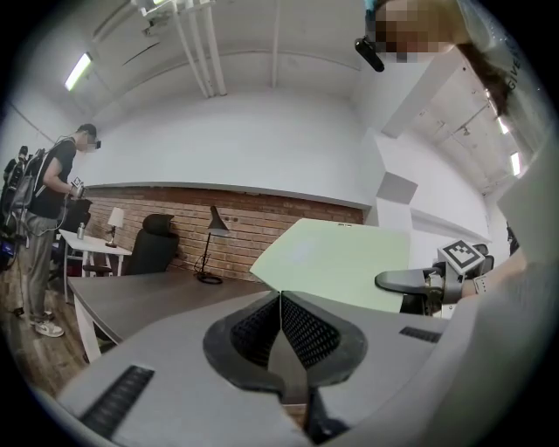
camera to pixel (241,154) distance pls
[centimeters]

I'd estimate 100.5cm.

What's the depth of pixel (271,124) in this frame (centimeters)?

Its depth is about 111.4cm.

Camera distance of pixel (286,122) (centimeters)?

Somewhere near 113.2cm.

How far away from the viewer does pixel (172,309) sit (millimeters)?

Looks like 303mm.

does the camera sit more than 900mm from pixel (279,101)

yes

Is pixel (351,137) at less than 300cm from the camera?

yes

